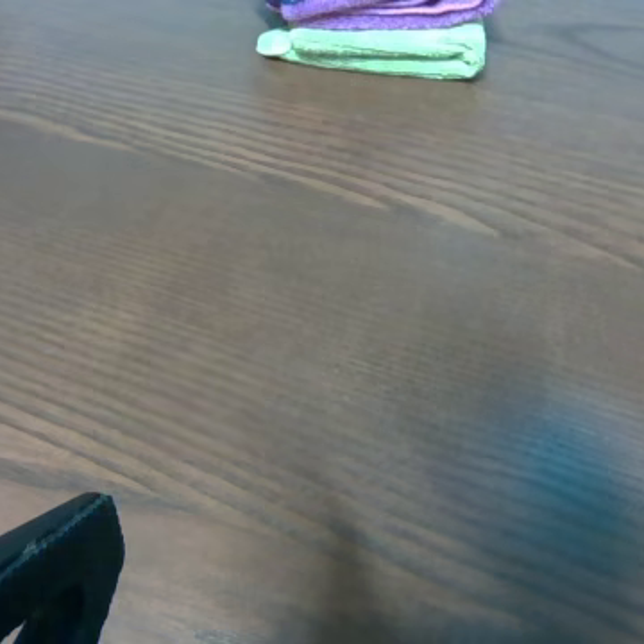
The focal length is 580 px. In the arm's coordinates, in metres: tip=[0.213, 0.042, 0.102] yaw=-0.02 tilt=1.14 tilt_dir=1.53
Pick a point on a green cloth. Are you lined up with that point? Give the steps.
Green cloth: at (440, 54)
Spot straight below the gripper: below the image
Error right in the image ≈ 0.041 m
Error up in the image ≈ 0.354 m
Image right, in the arm's axes = (cos(yaw), sin(yaw)) = (cos(-0.02), sin(-0.02)) = (1.000, -0.020)
Image up, in the arm's axes = (-sin(yaw), cos(yaw)) = (0.020, 1.000)
Move = error right · image right + error up · image up = 0.041 · (1.000, -0.020) + 0.354 · (0.020, 1.000) = (0.048, 0.353) m
Goal = tip + move = (0.213, 0.042) + (0.048, 0.353) = (0.261, 0.395) m
Distance to move = √(0.048² + 0.353²) = 0.356 m
Lined up (within 0.02 m)? 0.356 ≥ 0.02, so no
